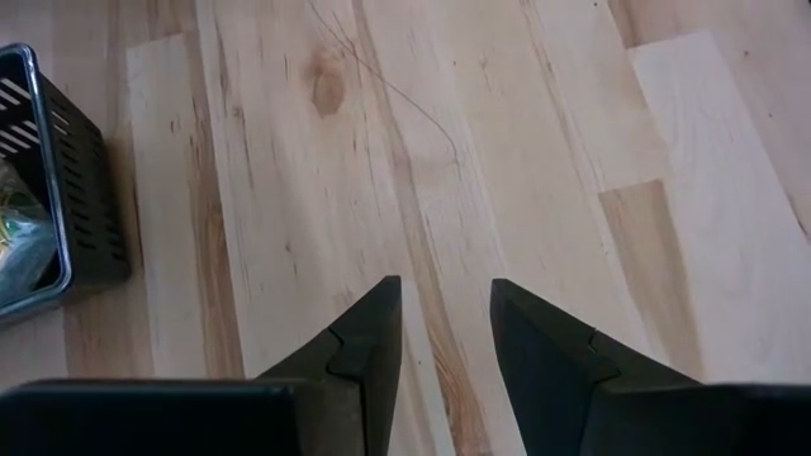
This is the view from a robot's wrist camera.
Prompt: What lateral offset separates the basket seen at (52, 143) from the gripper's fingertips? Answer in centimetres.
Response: 15.7cm left

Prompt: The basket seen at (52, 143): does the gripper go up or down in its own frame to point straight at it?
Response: up

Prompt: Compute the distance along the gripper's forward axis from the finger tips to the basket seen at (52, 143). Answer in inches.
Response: 2.8in

